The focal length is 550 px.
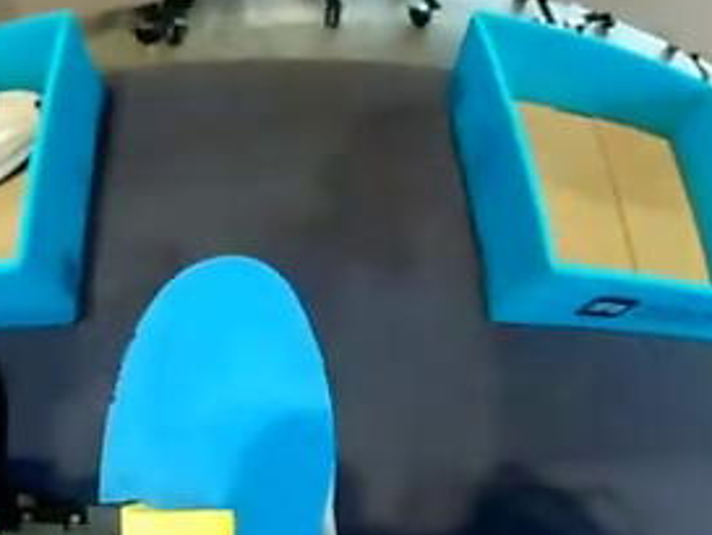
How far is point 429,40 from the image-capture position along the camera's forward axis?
1.809m

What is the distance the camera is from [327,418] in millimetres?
198

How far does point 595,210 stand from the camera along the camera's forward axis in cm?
63.4

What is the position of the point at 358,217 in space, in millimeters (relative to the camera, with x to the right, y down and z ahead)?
(4, -51, 572)

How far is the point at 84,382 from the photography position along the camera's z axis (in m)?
0.459

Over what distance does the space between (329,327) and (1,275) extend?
0.973ft

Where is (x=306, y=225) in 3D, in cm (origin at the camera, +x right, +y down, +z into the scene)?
(-4.9, -4.2, 55.8)

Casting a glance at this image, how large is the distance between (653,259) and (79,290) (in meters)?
0.663

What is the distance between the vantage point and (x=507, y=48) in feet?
1.924

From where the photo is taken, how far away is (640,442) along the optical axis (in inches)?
21.17

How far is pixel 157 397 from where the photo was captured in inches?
7.50

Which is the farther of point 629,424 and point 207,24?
point 207,24

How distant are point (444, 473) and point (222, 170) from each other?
1.235 ft

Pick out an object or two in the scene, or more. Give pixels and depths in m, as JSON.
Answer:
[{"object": "insole", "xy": [222, 429], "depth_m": 0.190}]

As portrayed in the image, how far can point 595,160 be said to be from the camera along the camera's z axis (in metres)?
0.667

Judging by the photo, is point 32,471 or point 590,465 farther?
point 590,465

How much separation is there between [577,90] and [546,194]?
0.533ft

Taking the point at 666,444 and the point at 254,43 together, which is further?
the point at 254,43
